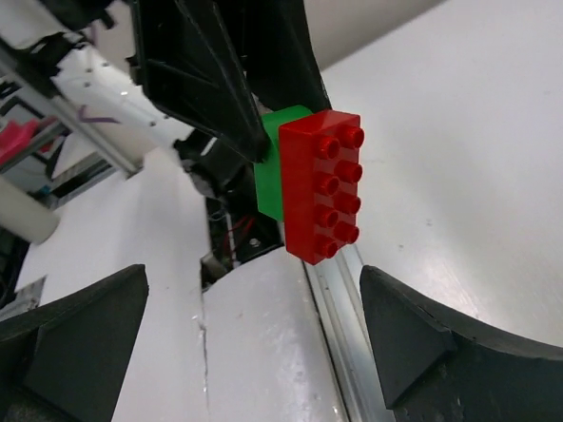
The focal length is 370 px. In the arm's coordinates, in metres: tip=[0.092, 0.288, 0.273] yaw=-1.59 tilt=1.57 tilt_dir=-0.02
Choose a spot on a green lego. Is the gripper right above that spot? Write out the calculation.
Green lego: at (268, 182)
Going straight down, the gripper lands at: (397, 415)
Offset right in the image ~ 0.007 m, after correcting for the viewing angle (in raw pixels, the point is left of the landing spot)
Offset up in the image ~ 0.047 m
Image right, in the arm's axes = (cos(yaw), sin(yaw)) = (cos(-1.59), sin(-1.59)) = (-0.019, -1.000)
Image up, in the arm's axes = (-sin(yaw), cos(yaw)) = (1.000, -0.019)
Move = offset right * image right + offset up * image up = 0.007 * (-0.019, -1.000) + 0.047 * (1.000, -0.019) = (0.047, -0.008) m
Target = tip + move = (0.092, 0.288) + (0.047, -0.008) = (0.139, 0.280) m
Length of the move = sqrt(0.047**2 + (-0.008)**2) = 0.048 m
Lined up (within 0.02 m)? 0.048 >= 0.02, so no
